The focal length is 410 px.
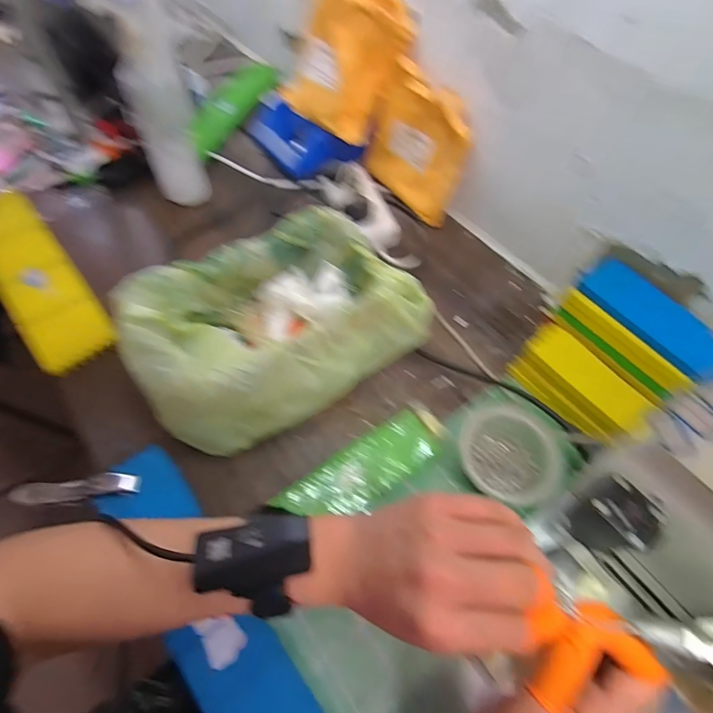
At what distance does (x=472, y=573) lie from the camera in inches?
8.89

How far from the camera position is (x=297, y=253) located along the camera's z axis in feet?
1.54

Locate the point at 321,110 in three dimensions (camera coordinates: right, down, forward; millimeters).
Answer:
(-52, -365, 610)

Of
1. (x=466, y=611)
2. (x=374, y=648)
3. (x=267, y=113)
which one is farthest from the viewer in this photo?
(x=267, y=113)

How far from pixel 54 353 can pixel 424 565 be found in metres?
0.47

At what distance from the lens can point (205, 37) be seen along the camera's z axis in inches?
33.98

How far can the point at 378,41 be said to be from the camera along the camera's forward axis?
55.5cm

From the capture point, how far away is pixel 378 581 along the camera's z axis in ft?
0.81

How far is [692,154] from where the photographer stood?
0.44m

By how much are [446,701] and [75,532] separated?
30.2 cm

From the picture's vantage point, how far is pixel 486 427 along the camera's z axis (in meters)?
0.44

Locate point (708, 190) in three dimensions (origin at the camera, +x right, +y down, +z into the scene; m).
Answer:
(0.363, -0.171, 0.425)

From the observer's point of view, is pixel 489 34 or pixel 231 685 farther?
pixel 489 34

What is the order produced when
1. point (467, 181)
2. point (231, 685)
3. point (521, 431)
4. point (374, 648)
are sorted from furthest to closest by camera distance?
point (467, 181)
point (521, 431)
point (374, 648)
point (231, 685)

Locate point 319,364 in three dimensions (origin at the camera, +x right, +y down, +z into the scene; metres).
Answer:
(-0.037, 0.009, 0.416)

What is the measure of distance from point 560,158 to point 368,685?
60.3 cm

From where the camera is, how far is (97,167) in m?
0.65

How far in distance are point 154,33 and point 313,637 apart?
69.0 cm

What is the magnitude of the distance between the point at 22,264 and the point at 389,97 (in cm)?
55.3

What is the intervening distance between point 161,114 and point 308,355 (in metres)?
0.43

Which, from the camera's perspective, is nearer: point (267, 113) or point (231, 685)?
point (231, 685)

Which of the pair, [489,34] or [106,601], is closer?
[106,601]

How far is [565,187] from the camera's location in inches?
20.76
